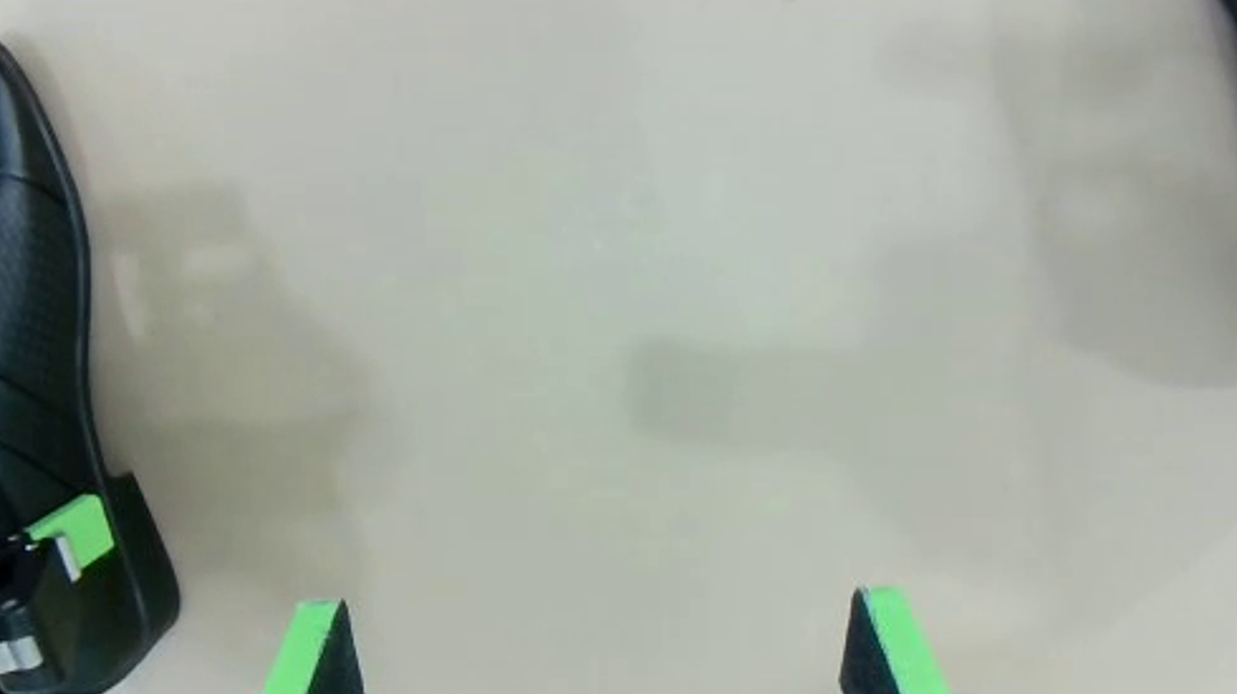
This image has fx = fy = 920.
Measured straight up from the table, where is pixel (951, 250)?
0.0 centimeters.

